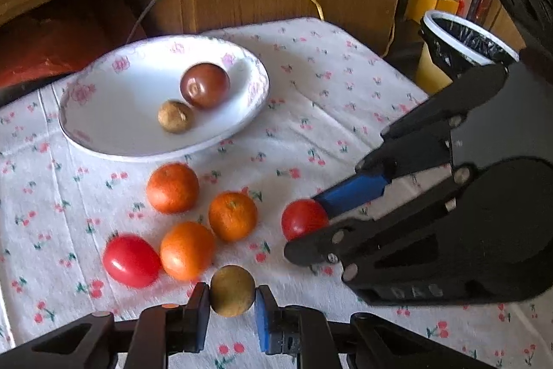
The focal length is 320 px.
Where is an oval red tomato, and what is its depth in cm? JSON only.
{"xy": [131, 261], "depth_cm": 16.6}
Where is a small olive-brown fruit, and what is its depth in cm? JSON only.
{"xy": [233, 291], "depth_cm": 14.4}
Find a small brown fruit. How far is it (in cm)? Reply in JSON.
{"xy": [176, 116], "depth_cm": 23.4}
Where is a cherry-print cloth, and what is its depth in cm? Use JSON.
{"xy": [316, 100], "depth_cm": 28.0}
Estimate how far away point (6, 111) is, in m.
0.27
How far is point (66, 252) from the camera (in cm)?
19.2
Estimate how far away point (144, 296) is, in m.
0.18
